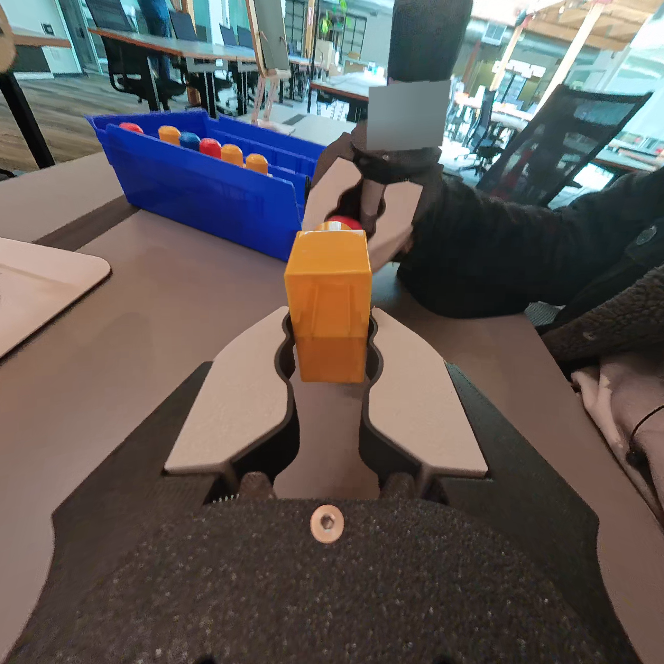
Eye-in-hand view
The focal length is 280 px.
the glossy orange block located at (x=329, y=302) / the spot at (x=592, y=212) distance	39 cm
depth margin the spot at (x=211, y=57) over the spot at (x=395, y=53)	242 cm
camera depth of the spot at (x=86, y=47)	440 cm
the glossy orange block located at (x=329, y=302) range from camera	11 cm
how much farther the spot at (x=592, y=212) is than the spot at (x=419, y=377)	23 cm
